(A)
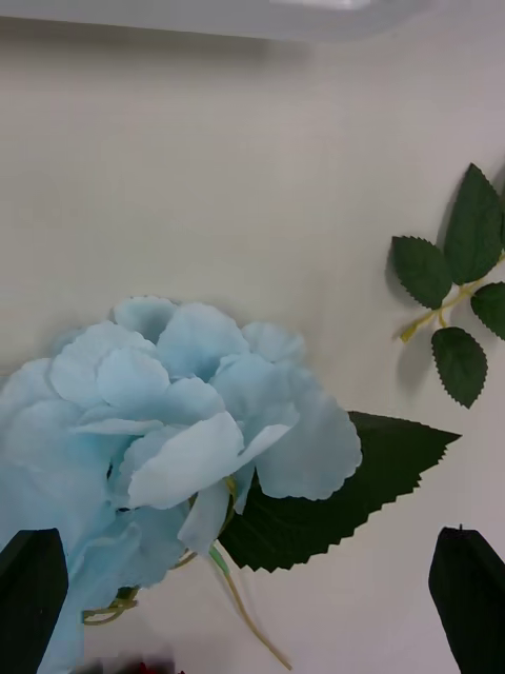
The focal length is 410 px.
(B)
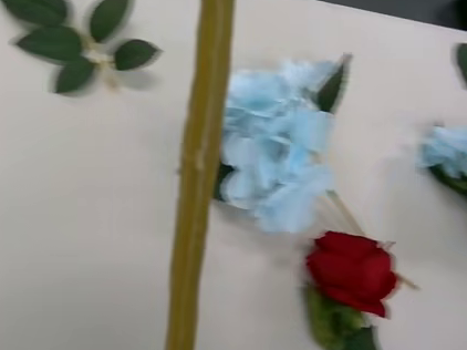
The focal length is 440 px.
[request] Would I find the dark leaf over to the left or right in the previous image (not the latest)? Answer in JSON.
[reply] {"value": "right"}
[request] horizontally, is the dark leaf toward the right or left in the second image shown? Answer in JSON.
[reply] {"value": "left"}
